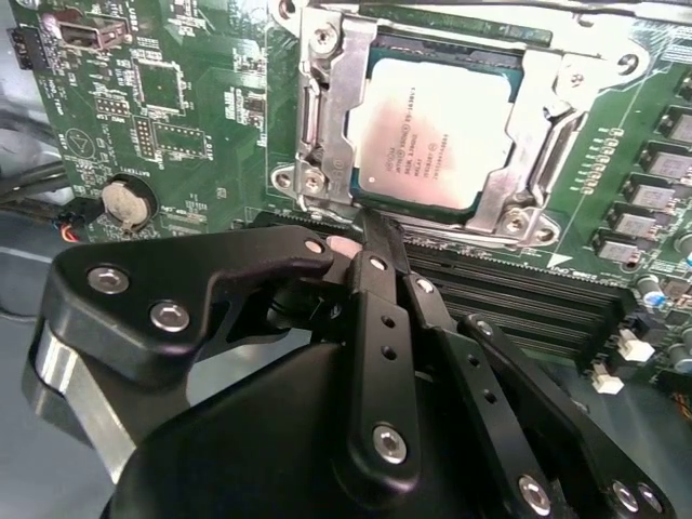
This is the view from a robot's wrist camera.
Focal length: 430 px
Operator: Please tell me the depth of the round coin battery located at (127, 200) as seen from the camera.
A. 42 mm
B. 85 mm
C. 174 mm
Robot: C.
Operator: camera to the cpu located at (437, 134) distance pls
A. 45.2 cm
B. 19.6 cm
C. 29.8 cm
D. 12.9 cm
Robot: D.
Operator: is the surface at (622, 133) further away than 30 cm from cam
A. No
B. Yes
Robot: A.
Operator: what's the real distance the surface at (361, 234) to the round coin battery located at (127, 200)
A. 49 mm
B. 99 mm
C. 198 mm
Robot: B.
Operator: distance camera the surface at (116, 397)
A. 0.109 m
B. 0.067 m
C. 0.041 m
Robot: B.
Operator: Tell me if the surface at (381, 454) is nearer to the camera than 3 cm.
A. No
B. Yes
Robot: A.
